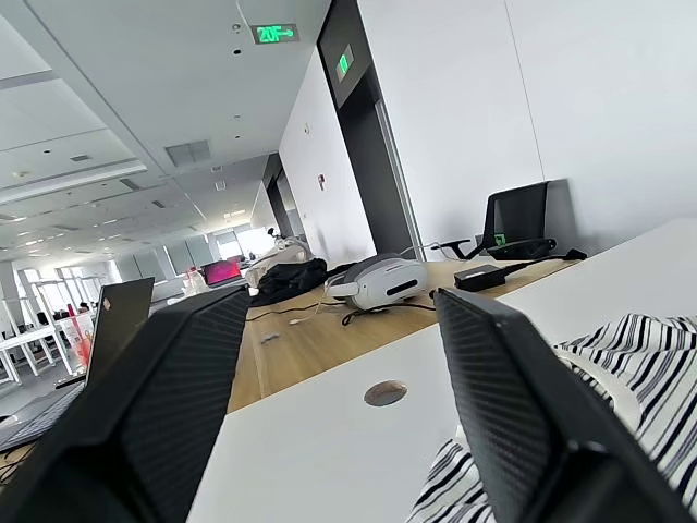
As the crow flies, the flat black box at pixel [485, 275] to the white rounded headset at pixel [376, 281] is 25.0 cm.
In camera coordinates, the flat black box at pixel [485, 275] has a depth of 74.5 cm.
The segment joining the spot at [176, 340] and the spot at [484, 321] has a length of 6.2 cm.
